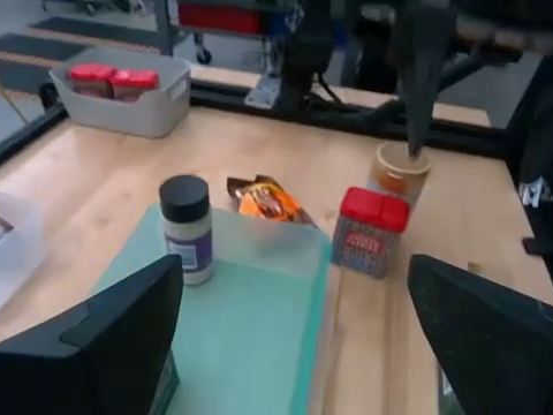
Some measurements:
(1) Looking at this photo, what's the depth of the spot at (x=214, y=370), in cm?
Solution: 32.2cm
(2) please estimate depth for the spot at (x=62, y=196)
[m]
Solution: 0.471m
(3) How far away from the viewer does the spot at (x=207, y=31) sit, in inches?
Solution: 88.7in
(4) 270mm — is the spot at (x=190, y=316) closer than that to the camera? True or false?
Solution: False
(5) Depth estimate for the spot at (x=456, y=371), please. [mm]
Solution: 86mm
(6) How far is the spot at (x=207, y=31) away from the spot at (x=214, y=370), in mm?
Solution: 2308mm
